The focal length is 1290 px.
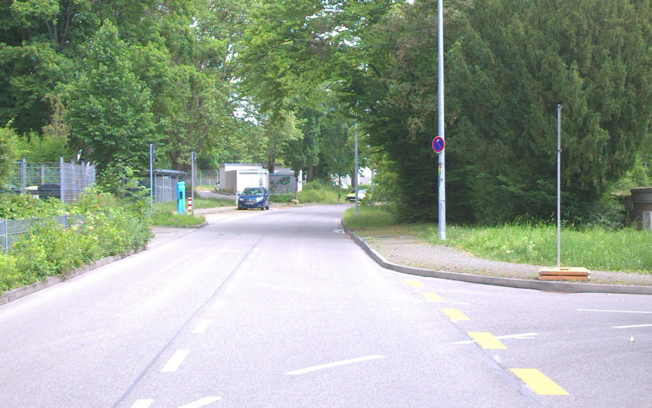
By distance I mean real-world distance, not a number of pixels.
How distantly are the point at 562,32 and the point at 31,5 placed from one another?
37232 mm

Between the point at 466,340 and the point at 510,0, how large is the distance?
2349cm

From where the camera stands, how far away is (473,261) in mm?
26125

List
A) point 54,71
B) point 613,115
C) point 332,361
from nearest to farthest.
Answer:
1. point 332,361
2. point 613,115
3. point 54,71

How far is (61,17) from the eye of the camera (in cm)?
6474

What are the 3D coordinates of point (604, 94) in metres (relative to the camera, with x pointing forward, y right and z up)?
(33.71, 7.31, 2.84)

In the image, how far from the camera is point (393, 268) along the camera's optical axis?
87.3ft

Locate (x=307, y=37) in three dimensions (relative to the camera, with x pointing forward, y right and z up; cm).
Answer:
(4689, -67, 603)

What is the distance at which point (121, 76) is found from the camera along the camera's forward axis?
186ft

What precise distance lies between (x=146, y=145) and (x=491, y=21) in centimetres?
2403

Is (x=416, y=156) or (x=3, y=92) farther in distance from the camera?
(x=3, y=92)

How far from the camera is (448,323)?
15779mm

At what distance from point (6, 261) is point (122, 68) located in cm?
4116

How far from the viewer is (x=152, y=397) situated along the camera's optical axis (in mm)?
9530

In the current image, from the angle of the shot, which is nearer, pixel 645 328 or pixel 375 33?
pixel 645 328

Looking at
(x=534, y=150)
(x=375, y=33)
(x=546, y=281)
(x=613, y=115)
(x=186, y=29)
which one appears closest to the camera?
(x=546, y=281)

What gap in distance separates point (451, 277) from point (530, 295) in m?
2.81

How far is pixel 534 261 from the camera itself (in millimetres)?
25260

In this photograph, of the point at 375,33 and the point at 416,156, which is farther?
the point at 416,156

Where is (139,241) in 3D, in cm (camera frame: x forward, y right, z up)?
(2822, -409, -82)

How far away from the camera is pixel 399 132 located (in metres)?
47.8

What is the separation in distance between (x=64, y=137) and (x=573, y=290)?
44.2m

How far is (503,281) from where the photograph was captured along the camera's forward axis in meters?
22.7
